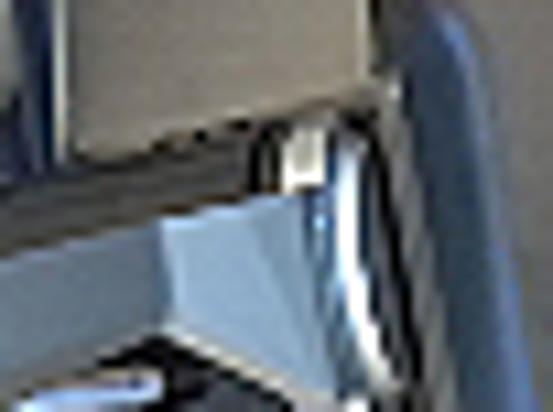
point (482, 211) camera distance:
37.9 centimetres
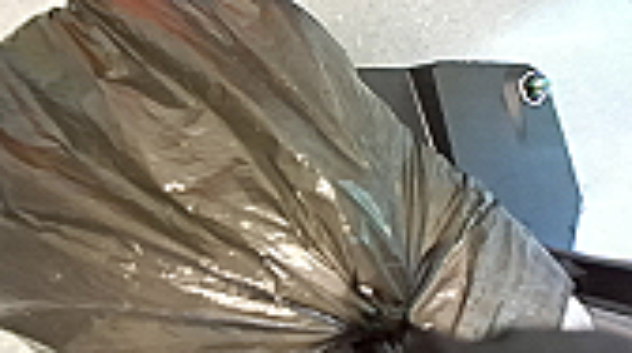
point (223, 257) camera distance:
12.3 centimetres
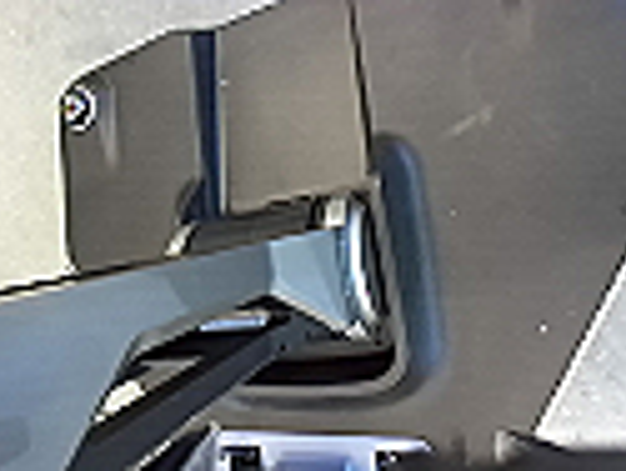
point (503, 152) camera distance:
37.2 centimetres
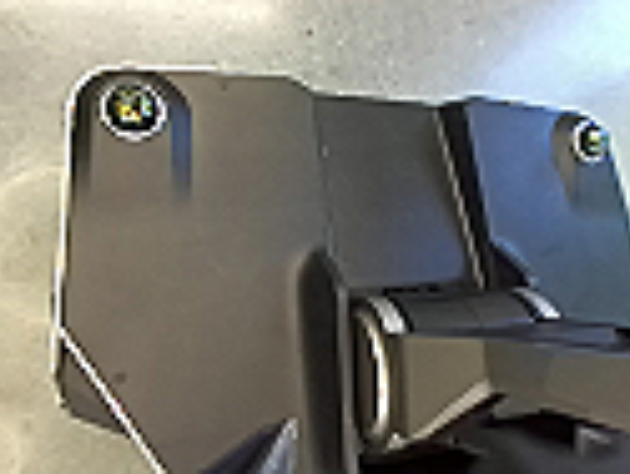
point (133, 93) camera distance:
42.3 centimetres
